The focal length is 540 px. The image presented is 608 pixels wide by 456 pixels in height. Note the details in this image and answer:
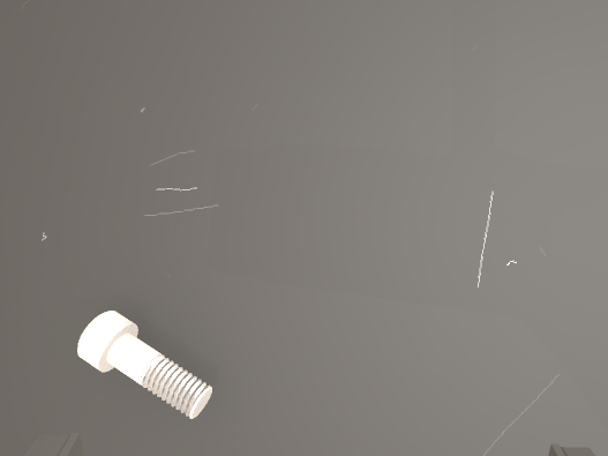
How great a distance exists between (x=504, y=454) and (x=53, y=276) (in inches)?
8.77

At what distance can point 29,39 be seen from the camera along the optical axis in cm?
28.1

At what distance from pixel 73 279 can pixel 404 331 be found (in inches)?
6.38

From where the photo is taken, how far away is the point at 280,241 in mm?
243

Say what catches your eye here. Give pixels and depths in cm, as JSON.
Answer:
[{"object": "bolt", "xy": [141, 363], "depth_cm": 23.3}]

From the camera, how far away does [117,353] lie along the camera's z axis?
235 mm

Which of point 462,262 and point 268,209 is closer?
point 462,262

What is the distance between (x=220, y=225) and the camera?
250 mm

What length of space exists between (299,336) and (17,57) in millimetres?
207

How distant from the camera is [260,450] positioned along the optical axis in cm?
23.8

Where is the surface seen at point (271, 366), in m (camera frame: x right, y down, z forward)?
(-0.014, 0.062, 0.240)

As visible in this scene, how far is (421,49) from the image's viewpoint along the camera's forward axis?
23.4 centimetres

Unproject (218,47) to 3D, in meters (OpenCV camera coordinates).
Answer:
(-0.041, -0.086, 0.256)

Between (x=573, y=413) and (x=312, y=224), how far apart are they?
0.429 ft

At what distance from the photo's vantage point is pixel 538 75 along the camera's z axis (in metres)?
0.22

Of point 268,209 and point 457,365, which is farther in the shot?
point 268,209

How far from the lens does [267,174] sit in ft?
0.81
